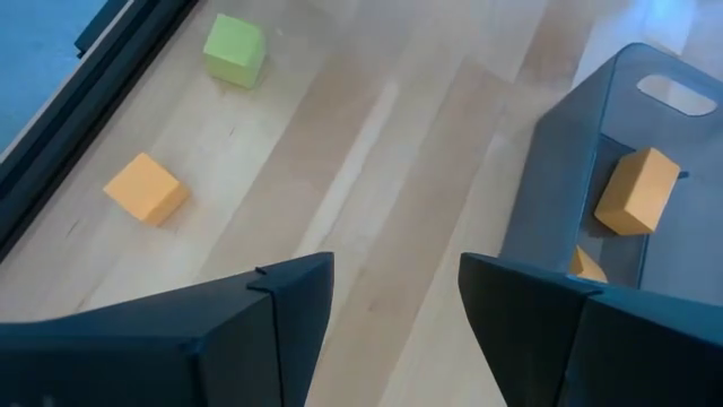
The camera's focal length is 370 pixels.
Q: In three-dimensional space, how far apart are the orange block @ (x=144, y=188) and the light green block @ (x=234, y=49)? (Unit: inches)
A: 4.2 inches or so.
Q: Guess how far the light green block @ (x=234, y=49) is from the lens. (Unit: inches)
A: 9.4 inches or so.
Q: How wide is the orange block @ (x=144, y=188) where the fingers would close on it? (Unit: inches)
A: 1.5 inches or so.
